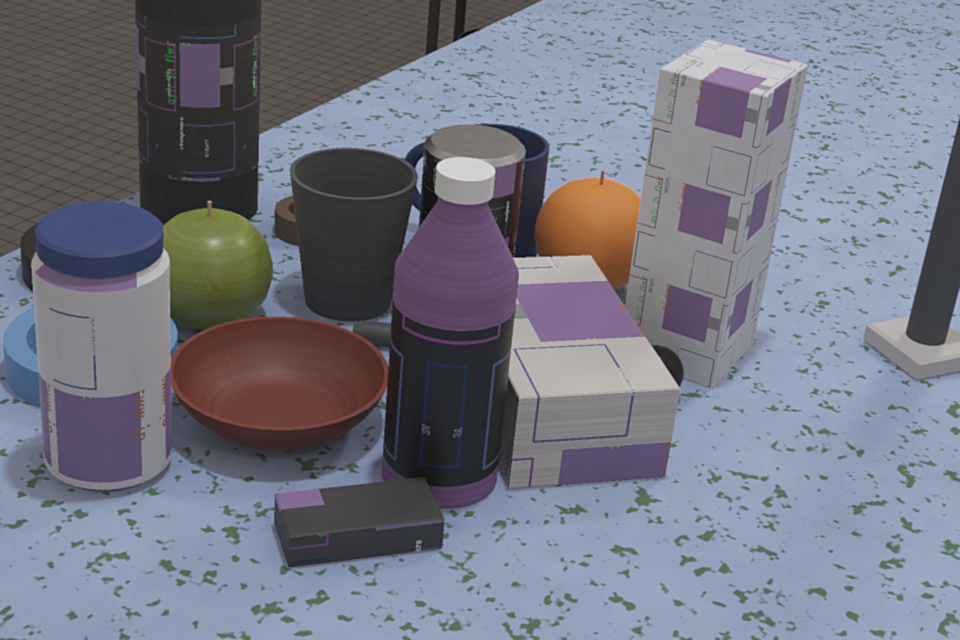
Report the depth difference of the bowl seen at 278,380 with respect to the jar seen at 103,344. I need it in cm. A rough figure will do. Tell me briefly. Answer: 16 cm.
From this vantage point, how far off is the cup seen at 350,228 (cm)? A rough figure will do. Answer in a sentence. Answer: It's about 98 cm away.
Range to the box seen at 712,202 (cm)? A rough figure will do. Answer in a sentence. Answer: It's about 93 cm away.
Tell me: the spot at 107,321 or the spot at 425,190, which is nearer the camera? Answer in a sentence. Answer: The spot at 107,321 is in front.
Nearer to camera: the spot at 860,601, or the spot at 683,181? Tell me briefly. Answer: The spot at 860,601, it seems.
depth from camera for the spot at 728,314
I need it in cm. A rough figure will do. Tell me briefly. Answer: Looks like 96 cm.
